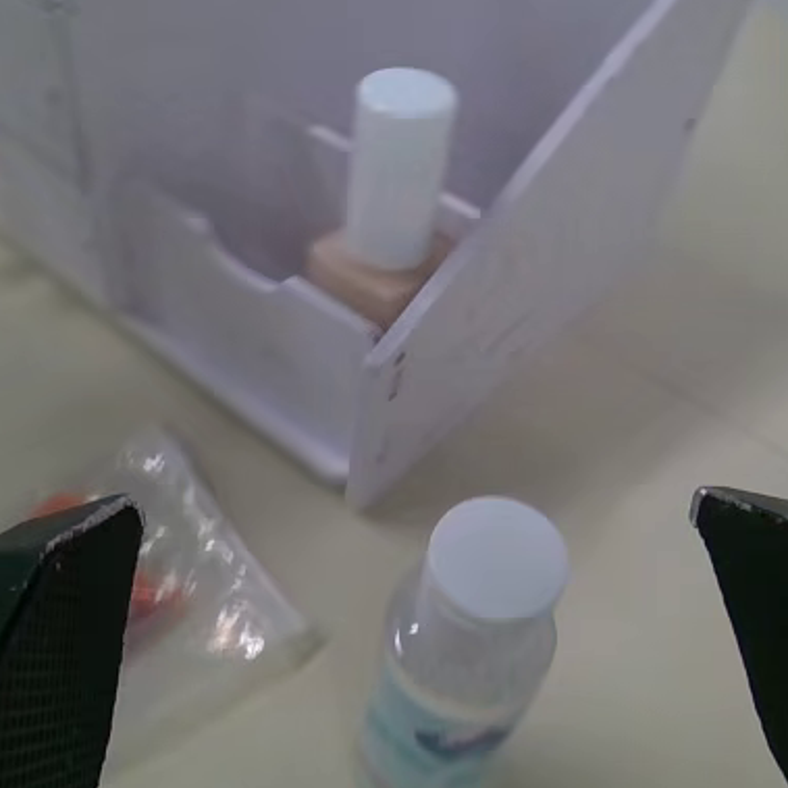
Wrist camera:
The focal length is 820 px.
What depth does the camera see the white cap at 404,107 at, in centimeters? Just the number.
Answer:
18.9
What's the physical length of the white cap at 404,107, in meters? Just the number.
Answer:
0.049
